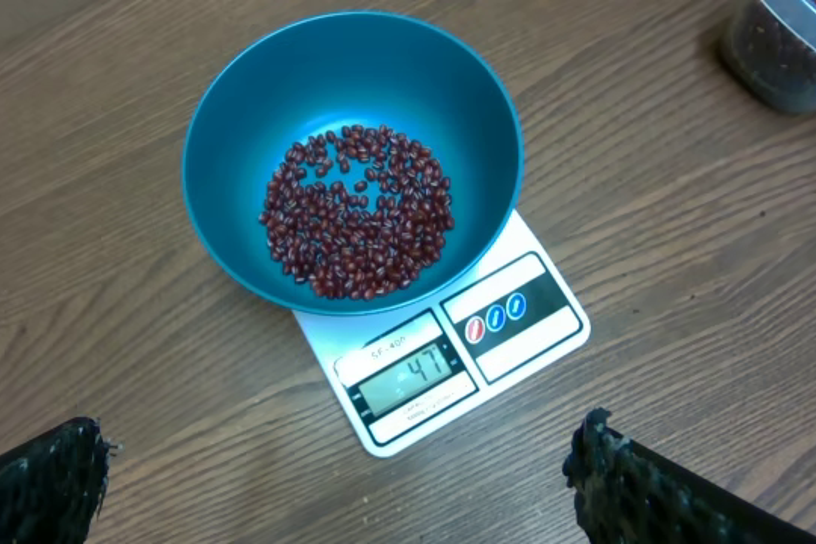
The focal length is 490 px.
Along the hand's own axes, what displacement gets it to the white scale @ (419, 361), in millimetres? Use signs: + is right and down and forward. 44, 102, 166
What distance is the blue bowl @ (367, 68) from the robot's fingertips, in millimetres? 250
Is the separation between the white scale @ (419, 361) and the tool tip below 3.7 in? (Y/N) N.
